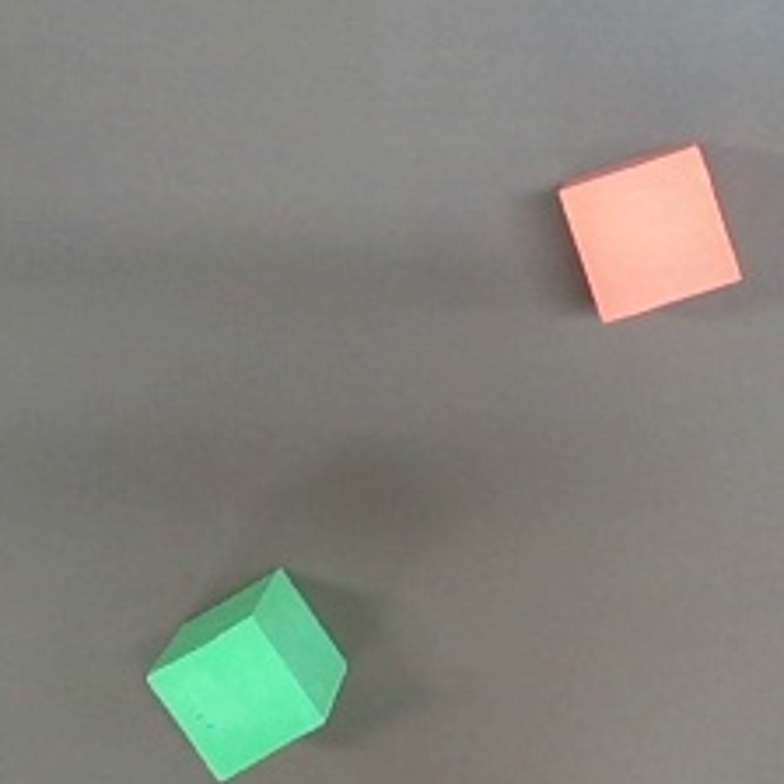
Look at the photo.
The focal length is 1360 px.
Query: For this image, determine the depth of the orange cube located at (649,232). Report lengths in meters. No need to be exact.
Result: 0.57
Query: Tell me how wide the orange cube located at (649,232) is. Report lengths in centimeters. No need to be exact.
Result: 6
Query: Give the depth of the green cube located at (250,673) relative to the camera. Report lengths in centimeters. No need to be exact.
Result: 61
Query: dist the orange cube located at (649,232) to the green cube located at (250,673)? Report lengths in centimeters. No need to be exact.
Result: 27
